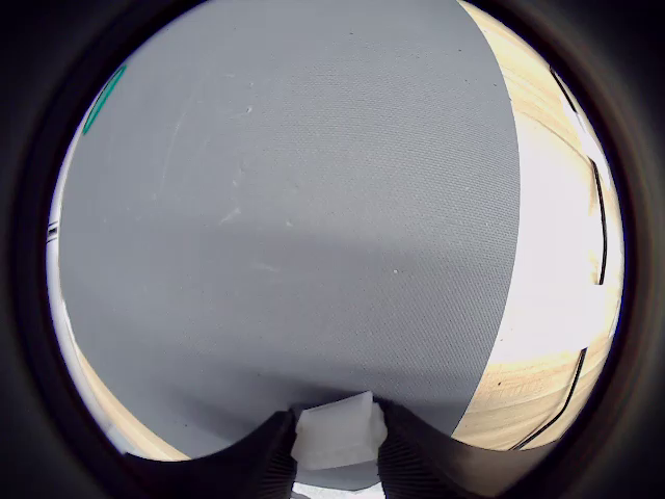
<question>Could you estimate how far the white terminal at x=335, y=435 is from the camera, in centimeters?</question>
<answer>About 5.8 cm</answer>
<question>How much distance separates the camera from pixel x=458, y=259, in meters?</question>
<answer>About 0.072 m</answer>
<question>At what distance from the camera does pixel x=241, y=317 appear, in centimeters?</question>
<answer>About 8.3 cm</answer>
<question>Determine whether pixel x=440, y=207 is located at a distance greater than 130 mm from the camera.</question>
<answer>No</answer>
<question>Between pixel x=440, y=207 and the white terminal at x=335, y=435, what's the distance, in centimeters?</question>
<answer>About 6.4 cm</answer>
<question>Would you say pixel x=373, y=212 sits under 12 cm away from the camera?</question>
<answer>Yes</answer>
